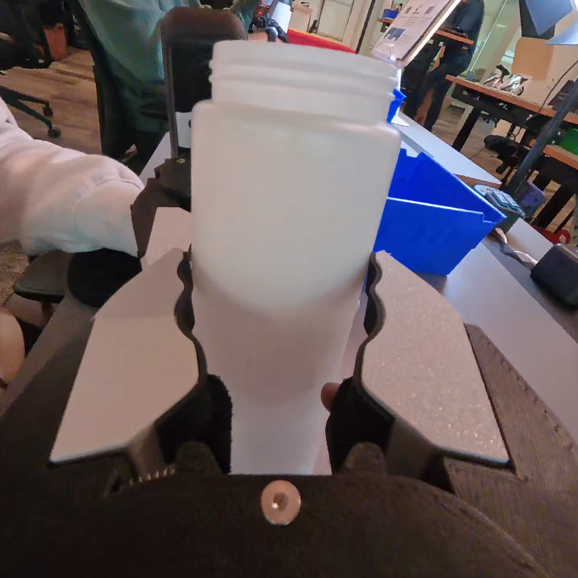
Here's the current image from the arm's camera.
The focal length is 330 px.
Operator: i need the depth for the surface at [456, 19]
Robot: about 3603 mm
Operator: Looking at this photo, is the surface at [44, 393] farther from the camera than the surface at [493, 241]? (yes/no)
Robot: no
Operator: Give an estimate of the distance between the surface at [44, 393] and the surface at [456, 19].
Robot: about 5034 mm
Operator: How far from the camera would you say the surface at [100, 371] is?
Robot: about 74 mm
Operator: Depth reading at the surface at [429, 8]?
Robot: about 914 mm
Operator: If you measured from the camera, would the surface at [12, 98] or the surface at [86, 432] be closer?
Robot: the surface at [86, 432]
Operator: If you stretched a string from the surface at [429, 8] straight to the surface at [493, 241], how long would it be?
Robot: about 778 mm
